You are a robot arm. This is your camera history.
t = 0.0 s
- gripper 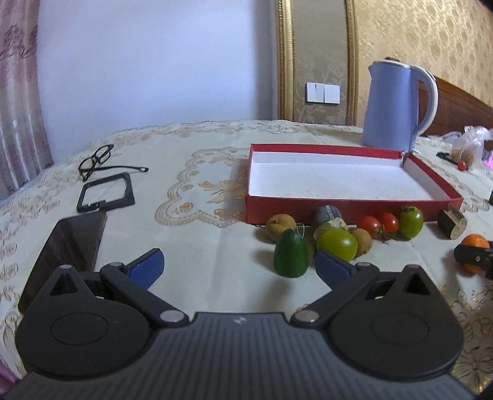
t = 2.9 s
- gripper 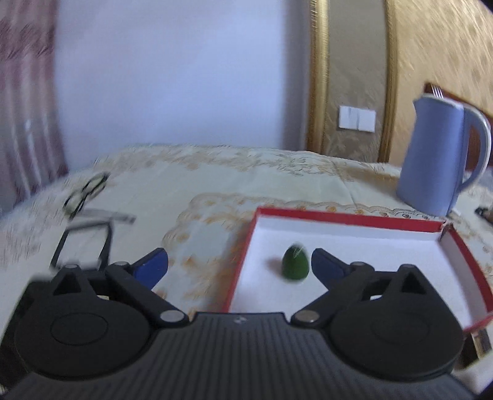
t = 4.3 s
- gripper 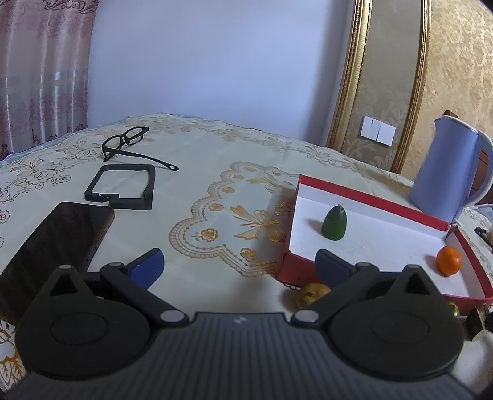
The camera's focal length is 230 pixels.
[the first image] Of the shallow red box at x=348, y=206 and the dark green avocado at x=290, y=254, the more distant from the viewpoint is the shallow red box.
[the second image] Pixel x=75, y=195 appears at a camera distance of 38cm.
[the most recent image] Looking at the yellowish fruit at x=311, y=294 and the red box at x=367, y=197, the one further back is the red box.
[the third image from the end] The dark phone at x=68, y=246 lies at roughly 19cm from the camera.
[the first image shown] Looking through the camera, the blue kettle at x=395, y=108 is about 42cm away.
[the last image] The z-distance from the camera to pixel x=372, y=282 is 7cm.
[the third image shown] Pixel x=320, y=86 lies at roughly 87cm from the camera.
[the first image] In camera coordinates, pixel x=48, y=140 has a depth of 90cm.
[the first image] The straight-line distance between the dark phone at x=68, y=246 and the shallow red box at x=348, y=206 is 30cm.
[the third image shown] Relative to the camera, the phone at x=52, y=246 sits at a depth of 15cm.
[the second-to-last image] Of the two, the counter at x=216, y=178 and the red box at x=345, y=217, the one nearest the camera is the red box.
